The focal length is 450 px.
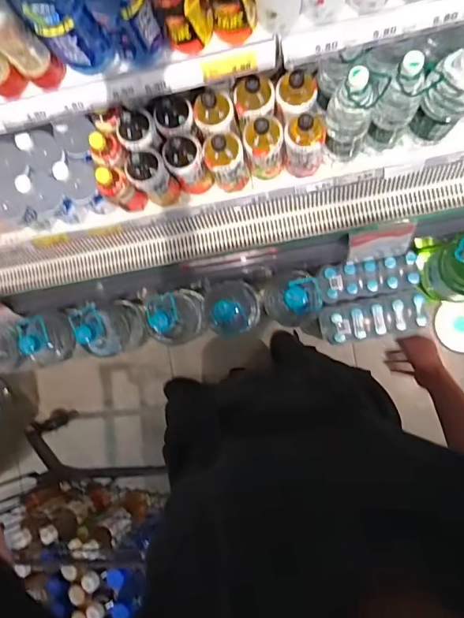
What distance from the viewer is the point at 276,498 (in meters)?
0.539

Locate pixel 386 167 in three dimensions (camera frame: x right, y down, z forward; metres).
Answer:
(0.370, -0.339, 1.075)

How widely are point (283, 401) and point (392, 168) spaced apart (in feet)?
2.513

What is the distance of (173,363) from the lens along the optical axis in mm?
1595

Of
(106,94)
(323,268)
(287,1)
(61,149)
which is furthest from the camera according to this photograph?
(323,268)

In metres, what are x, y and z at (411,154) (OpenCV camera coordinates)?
(0.420, -0.361, 1.049)

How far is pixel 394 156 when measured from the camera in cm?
105.4

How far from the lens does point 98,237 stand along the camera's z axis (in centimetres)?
120.5

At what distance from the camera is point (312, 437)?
537 millimetres

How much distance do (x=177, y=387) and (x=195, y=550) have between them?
3.546ft

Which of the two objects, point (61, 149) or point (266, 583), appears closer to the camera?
point (266, 583)

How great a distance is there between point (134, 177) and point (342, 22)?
0.488 m

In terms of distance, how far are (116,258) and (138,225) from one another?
0.501 ft

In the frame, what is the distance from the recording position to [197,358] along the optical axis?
154.7cm

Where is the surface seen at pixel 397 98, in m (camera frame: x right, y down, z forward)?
(0.327, -0.416, 0.887)

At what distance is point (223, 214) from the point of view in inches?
45.82

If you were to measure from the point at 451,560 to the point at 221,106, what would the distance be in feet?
2.883

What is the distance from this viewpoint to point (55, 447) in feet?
5.137

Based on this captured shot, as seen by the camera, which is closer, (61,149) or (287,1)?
(287,1)

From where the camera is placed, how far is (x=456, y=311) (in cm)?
139.6

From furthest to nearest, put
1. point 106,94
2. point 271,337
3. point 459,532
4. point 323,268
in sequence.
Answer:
point 271,337 → point 323,268 → point 106,94 → point 459,532

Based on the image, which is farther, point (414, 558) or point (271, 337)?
point (271, 337)

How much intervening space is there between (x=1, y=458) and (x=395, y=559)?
1.623 metres
